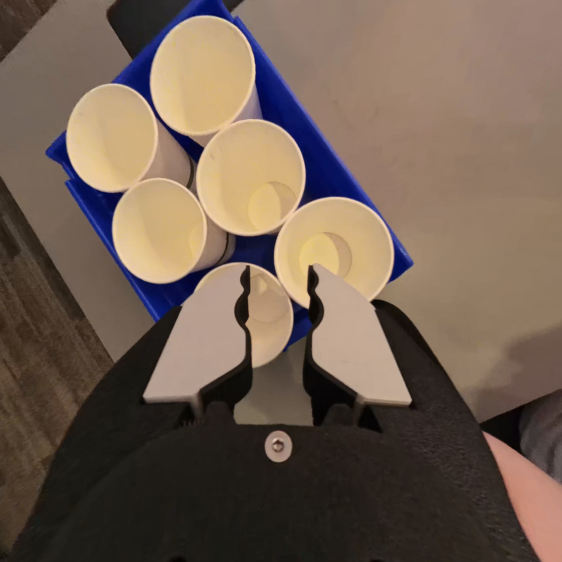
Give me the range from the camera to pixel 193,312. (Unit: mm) 90 millimetres.
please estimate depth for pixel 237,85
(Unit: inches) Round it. 8 inches.
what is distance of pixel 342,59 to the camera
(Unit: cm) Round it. 27 centimetres.
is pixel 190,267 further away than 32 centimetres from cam No.
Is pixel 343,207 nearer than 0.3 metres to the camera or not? Yes.
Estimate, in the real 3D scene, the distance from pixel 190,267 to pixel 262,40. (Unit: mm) 298 millimetres.
